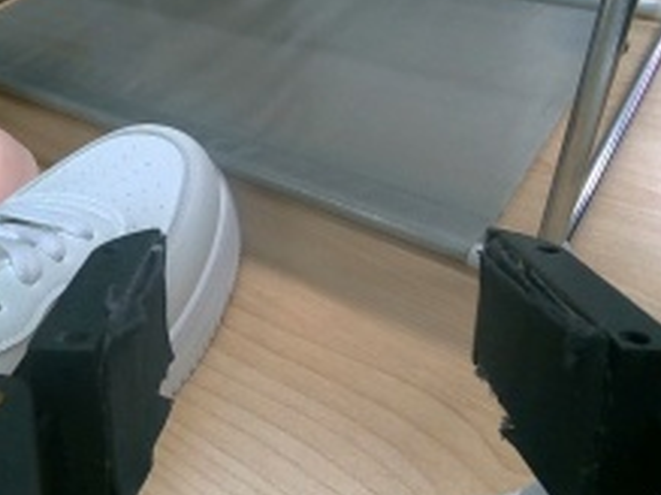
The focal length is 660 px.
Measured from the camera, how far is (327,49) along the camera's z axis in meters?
0.423

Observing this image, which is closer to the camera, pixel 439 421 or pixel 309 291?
pixel 439 421

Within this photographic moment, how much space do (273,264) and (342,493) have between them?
11.0cm

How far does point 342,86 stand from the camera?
0.394m

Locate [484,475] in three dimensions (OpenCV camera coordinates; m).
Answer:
(0.051, 0.076, 0.225)

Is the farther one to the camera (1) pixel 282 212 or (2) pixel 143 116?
(2) pixel 143 116

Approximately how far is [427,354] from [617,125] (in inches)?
6.81

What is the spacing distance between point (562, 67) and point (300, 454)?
0.923 ft

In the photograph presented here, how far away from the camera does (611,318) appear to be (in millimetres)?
77

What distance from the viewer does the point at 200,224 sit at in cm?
25.1

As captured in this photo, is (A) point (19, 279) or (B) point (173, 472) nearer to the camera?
(A) point (19, 279)

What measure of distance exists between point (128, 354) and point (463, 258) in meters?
0.225

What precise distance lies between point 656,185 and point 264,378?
208mm

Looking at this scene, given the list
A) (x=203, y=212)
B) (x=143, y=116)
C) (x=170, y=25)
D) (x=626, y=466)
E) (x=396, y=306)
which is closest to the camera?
(x=626, y=466)

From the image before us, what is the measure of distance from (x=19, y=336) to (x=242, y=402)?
99mm

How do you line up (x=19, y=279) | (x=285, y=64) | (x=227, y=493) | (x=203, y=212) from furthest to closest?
(x=285, y=64), (x=203, y=212), (x=227, y=493), (x=19, y=279)

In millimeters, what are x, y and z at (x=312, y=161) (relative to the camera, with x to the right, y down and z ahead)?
(-10, -45, 343)

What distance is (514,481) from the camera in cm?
22.4

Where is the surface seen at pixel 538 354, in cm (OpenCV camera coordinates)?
(2.6, 1.4, 8.7)

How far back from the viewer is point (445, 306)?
0.276 metres

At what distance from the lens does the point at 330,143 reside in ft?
1.162

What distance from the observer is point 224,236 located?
0.887 feet

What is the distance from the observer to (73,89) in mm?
406
